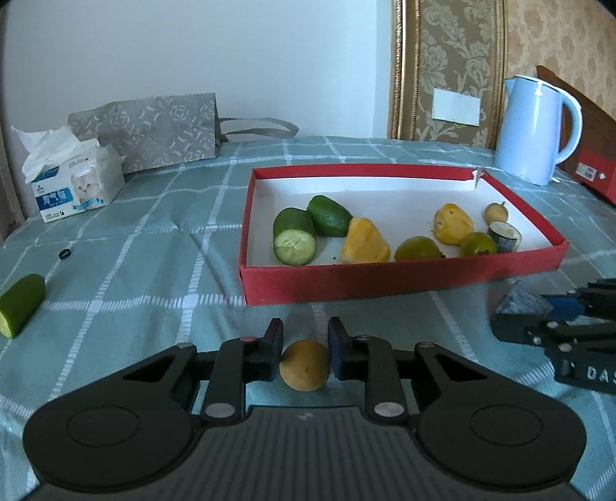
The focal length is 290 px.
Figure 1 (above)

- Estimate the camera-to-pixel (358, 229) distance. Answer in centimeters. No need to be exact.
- About 21 centimeters.
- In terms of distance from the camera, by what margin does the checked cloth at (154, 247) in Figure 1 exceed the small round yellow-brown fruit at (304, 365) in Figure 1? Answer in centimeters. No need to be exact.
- Roughly 12 centimeters farther from the camera.
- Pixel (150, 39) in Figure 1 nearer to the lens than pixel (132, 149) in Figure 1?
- no
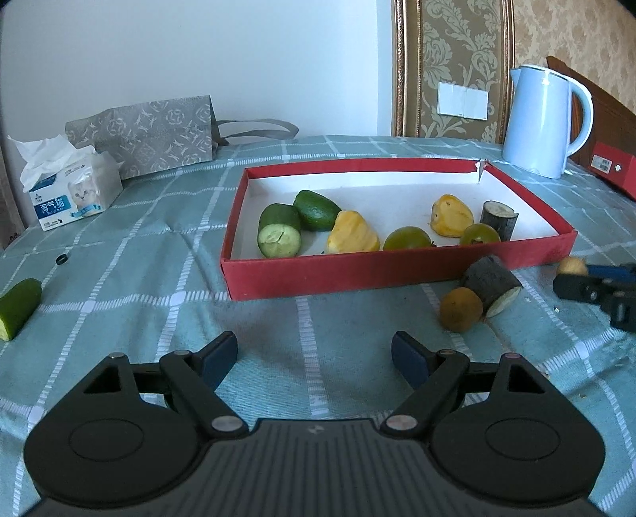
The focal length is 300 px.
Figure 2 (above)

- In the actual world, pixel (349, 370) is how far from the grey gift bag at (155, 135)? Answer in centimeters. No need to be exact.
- Around 48 centimeters.
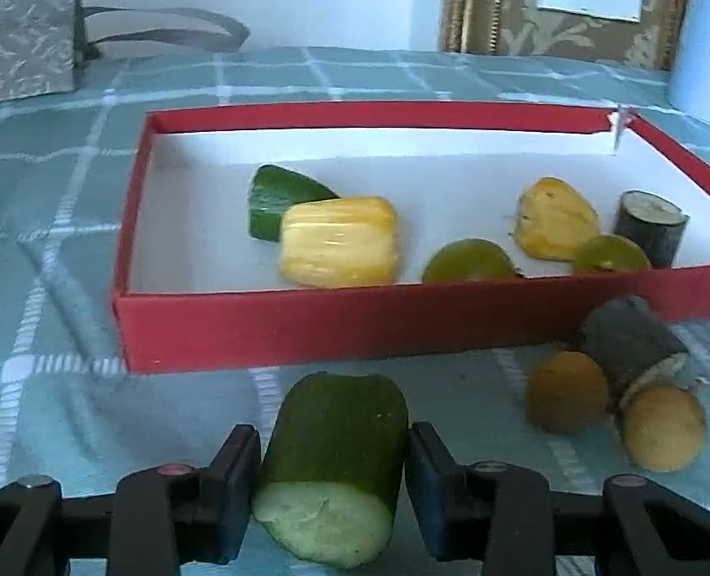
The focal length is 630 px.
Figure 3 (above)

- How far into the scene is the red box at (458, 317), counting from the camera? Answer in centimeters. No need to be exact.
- Roughly 22 centimeters.
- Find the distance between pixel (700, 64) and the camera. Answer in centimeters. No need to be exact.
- I'd say 56 centimeters.
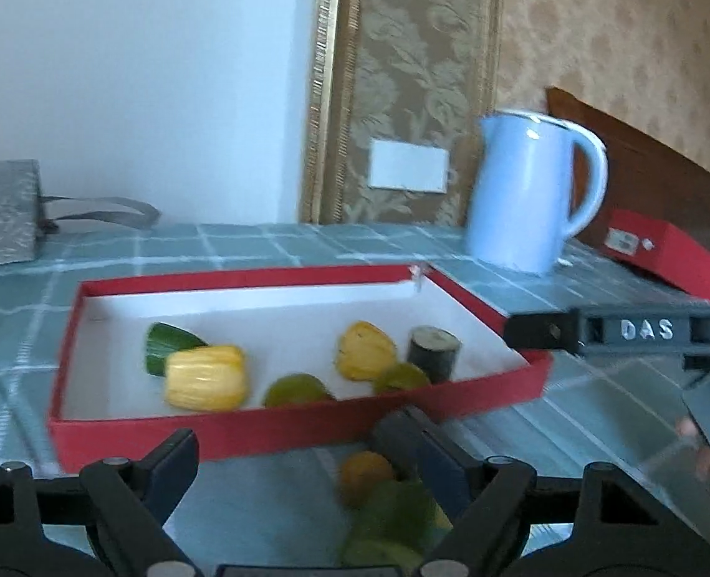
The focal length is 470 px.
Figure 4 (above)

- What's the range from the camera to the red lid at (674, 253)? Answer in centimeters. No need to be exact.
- 71 centimeters or so.
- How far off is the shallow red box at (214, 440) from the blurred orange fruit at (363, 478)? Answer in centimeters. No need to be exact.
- Roughly 7 centimeters.
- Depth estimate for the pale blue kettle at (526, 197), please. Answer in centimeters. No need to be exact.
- Roughly 64 centimeters from the viewpoint.
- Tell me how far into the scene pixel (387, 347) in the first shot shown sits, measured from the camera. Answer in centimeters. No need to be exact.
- I'd estimate 10 centimeters.
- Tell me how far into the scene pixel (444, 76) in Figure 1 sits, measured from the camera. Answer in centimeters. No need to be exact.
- 61 centimeters, roughly.
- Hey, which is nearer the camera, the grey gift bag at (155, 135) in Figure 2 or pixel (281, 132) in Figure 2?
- The grey gift bag at (155, 135) in Figure 2 is closest.
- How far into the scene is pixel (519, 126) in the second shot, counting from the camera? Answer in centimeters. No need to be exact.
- 46 centimeters or so.
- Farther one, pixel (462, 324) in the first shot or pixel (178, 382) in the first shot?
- Pixel (462, 324) in the first shot is deeper.
